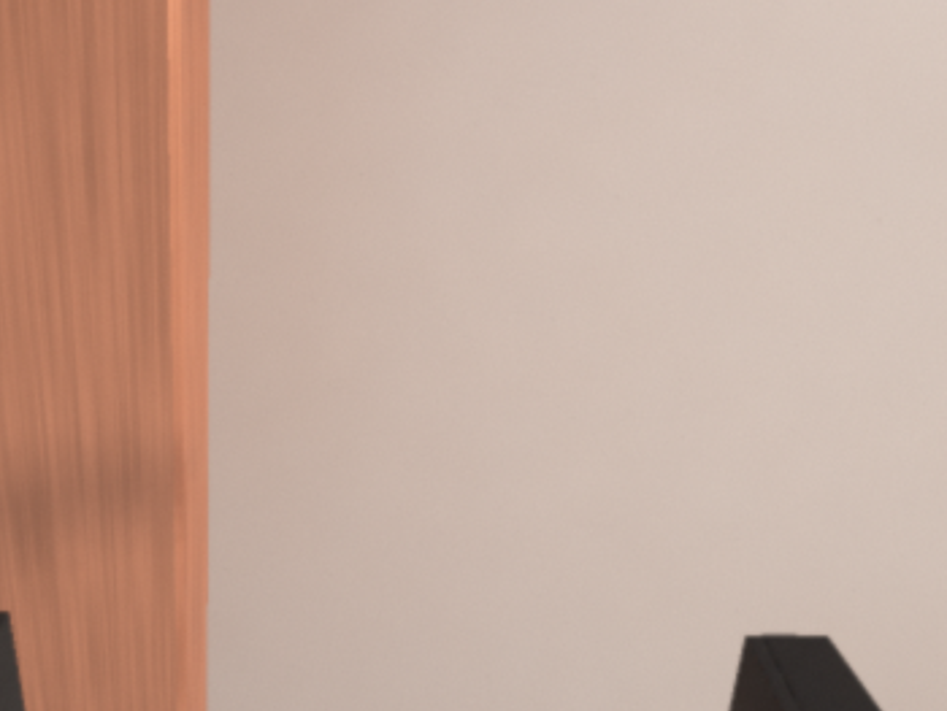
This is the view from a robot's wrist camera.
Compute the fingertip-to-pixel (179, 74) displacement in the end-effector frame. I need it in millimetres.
Left 39 mm, up 68 mm, forward 86 mm.

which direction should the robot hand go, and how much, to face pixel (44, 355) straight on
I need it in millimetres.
Left 74 mm, up 6 mm.

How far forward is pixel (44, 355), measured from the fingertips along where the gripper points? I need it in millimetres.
Approx. 89 mm.

